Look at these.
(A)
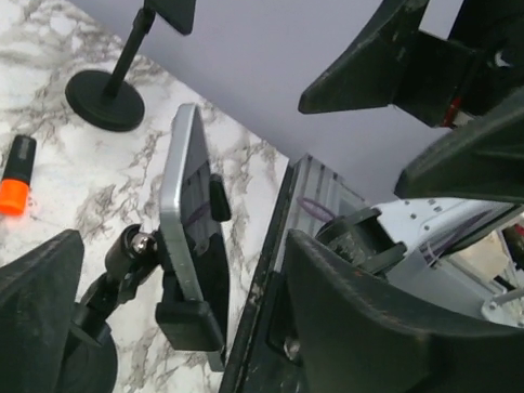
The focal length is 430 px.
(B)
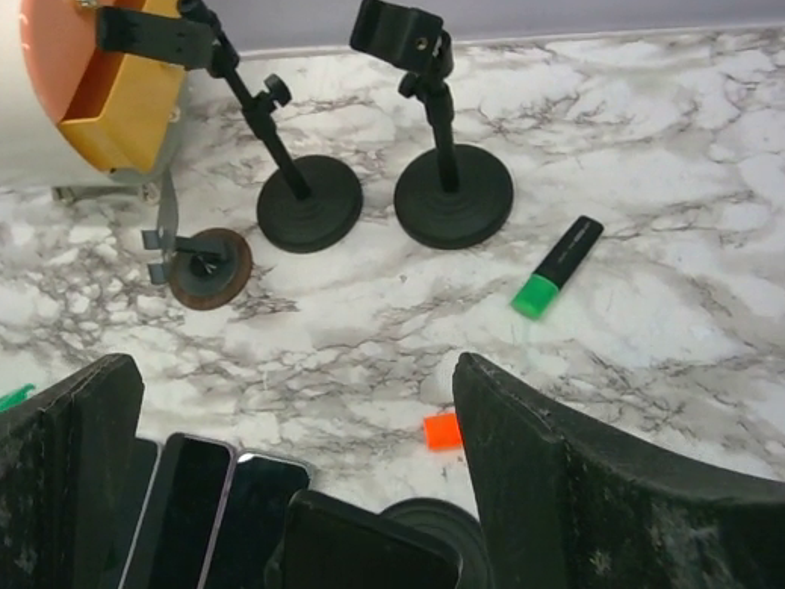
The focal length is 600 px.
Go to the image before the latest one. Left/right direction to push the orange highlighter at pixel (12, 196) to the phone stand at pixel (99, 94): right.
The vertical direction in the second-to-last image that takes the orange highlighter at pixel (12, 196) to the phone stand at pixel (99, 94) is up.
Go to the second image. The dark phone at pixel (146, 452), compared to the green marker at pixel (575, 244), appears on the left side in the image.
